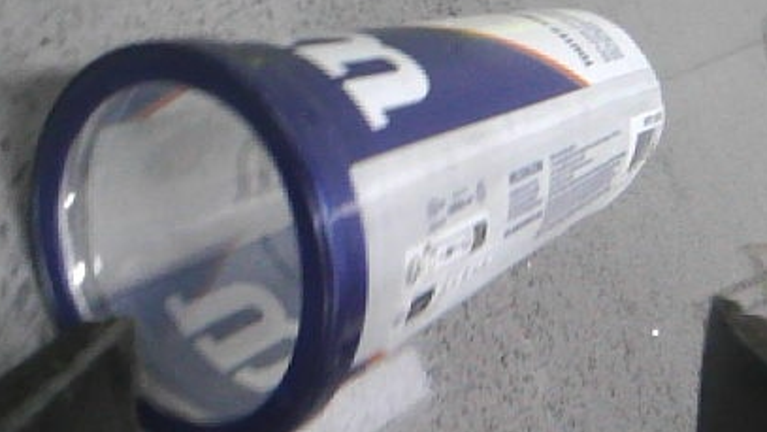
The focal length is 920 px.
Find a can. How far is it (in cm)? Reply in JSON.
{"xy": [262, 140], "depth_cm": 15.9}
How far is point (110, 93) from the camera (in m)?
0.175
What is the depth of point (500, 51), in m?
0.237
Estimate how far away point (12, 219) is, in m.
0.194
